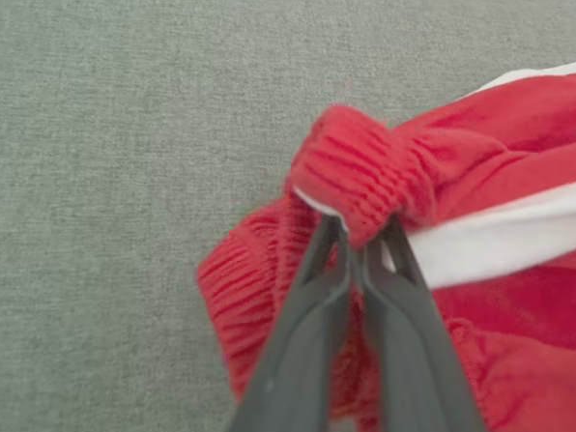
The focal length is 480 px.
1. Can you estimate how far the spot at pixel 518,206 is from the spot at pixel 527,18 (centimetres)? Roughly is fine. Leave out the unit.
17
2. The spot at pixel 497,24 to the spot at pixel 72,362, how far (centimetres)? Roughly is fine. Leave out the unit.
22
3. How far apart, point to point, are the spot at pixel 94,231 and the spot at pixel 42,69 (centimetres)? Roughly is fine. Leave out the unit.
6
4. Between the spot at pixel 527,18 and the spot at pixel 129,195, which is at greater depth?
spot at pixel 527,18
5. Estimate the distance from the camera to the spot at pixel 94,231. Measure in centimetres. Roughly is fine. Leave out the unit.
15
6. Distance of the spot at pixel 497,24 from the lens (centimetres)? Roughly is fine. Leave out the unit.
21
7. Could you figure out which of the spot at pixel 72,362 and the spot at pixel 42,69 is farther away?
spot at pixel 42,69
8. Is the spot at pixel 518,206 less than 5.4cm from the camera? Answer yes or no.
no
